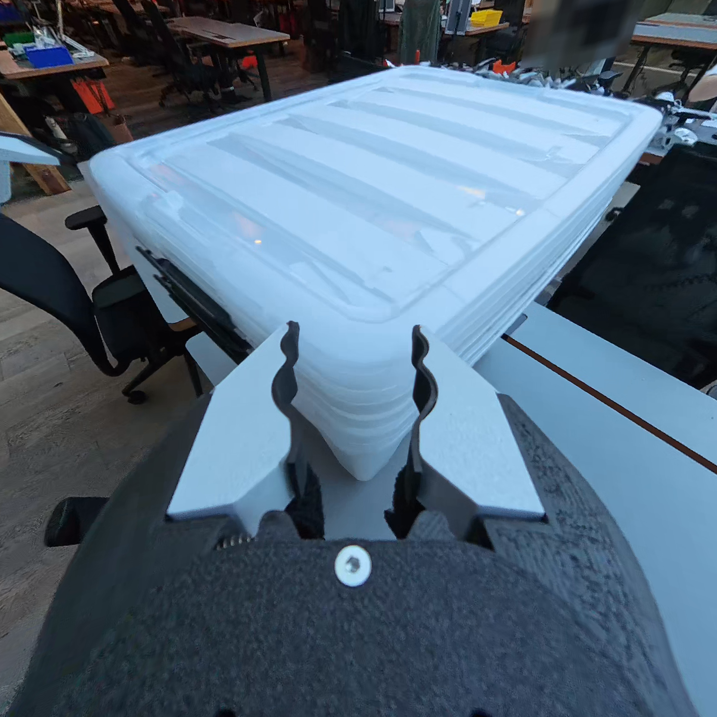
distance from the surface at x=517, y=285 to the surface at x=43, y=231: 136.5 inches
3D distance between the surface at x=165, y=265 and the surface at x=398, y=120: 12.6 inches
the surface at x=398, y=120 depth (from camera): 14.5 inches
dist the surface at x=466, y=688 to the surface at x=190, y=175: 14.4 inches
depth separation the surface at x=466, y=688 to the surface at x=165, y=265: 8.6 inches
the surface at x=675, y=188 vs the surface at x=190, y=175 nearer: the surface at x=190, y=175
depth reading for the surface at x=517, y=285: 8.7 inches
depth of the surface at x=43, y=231: 92.3 inches
